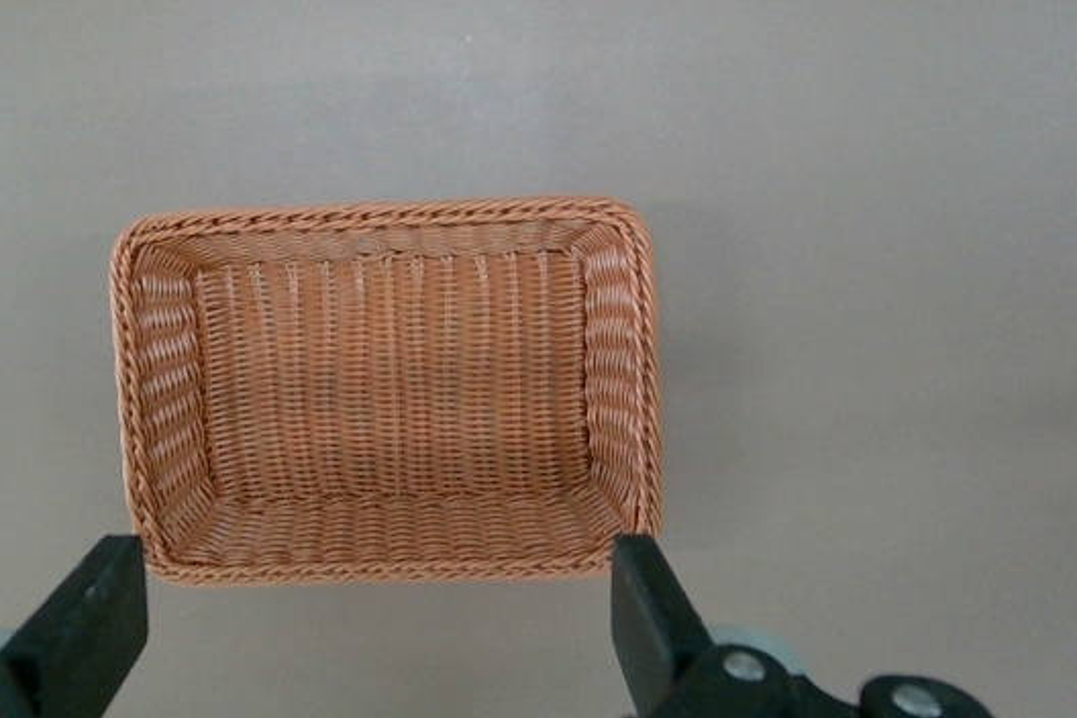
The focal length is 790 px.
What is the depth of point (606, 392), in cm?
53.4
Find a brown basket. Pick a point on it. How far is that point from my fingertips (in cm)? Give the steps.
Where the fingertips would meet: at (381, 552), depth ≈ 16.4 cm
Brown basket: at (398, 392), depth ≈ 55.8 cm
Forward = object depth - fingertip depth = 55.8 - 16.4 = 39.4 cm
Right of the fingertips ≈ -1.2 cm
Down from the fingertips ≈ 3.6 cm
Distance = √(forward² + right² + down²) = √(39.4² + (-1.2)² + 3.6²) = 39.6 cm
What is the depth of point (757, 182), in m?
0.546
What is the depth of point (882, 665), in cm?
56.7
